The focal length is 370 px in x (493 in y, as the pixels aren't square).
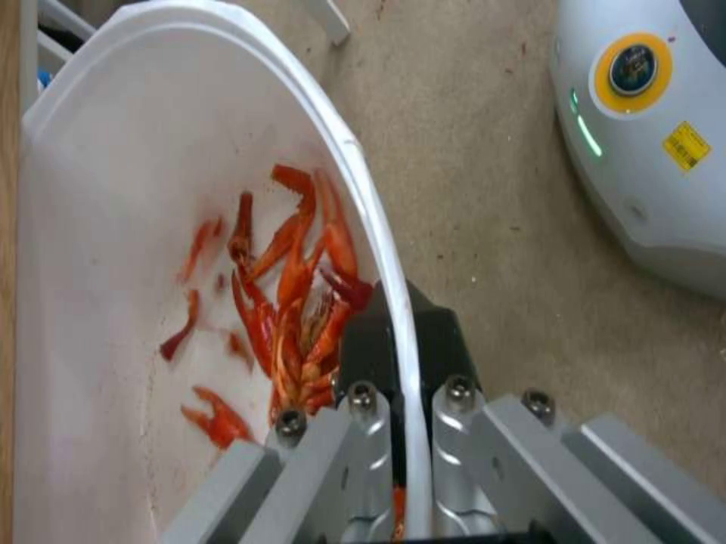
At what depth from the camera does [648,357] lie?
62.6 cm

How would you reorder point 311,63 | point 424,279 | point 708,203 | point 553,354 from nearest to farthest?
point 708,203 → point 553,354 → point 424,279 → point 311,63

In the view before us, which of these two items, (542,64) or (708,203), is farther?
(542,64)

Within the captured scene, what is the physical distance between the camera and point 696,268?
0.51 m

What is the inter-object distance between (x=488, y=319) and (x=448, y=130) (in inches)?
13.02

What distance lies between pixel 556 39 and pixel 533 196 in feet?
0.73

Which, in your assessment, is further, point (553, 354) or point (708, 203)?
point (553, 354)

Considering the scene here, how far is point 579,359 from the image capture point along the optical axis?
672 mm

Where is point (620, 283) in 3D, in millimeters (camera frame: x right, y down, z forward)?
(460, 11, 655)

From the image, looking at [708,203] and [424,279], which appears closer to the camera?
[708,203]

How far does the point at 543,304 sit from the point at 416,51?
537 millimetres

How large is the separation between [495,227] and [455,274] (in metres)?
0.11

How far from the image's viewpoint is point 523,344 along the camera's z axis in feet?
2.35

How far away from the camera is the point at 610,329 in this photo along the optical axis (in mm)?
655

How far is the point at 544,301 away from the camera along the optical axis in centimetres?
70.8

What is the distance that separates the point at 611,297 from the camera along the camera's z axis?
0.66 meters

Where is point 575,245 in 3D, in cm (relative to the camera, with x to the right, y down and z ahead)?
(40.1, -4.3, 69.4)

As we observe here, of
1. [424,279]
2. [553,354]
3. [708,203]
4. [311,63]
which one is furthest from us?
[311,63]

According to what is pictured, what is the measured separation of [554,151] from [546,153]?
0.01 metres

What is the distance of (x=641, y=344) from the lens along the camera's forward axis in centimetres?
63.2

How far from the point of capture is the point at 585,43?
0.52m

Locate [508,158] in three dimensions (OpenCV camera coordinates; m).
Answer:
(0.305, -0.182, 0.768)

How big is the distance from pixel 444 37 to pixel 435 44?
2.4cm
